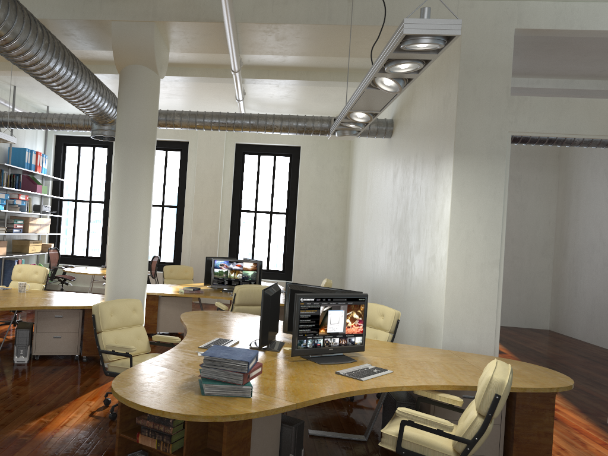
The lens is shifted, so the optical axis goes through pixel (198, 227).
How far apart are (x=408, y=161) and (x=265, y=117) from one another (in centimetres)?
243

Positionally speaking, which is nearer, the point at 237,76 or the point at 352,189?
the point at 237,76

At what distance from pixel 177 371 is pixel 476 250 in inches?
149

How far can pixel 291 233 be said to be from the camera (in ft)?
42.4

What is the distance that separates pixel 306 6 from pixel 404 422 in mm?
4518

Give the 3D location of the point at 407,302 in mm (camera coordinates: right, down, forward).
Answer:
(2807, 1002, 7078)

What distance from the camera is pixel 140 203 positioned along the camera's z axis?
6.45m

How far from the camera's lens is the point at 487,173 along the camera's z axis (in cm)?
568

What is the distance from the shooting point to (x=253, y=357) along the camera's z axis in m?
3.38

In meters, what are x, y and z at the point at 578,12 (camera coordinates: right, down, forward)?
(4.03, -2.29, 5.59)

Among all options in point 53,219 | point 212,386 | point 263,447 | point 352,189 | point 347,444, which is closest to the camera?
point 212,386

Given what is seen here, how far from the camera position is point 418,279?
21.8 feet

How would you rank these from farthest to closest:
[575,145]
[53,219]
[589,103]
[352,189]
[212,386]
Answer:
[53,219]
[352,189]
[575,145]
[589,103]
[212,386]

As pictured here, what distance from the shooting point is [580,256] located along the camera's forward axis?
11035 mm

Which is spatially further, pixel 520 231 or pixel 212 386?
pixel 520 231

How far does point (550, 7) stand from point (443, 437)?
15.8 feet

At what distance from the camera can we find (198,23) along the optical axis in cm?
610

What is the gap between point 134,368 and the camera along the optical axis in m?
3.74

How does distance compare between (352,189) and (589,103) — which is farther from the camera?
(352,189)

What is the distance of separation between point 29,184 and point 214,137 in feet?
14.6

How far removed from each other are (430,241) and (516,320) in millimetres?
7653

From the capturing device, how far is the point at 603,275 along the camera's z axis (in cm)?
1028

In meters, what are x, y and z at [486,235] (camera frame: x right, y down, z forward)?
(3.10, 0.08, 5.67)
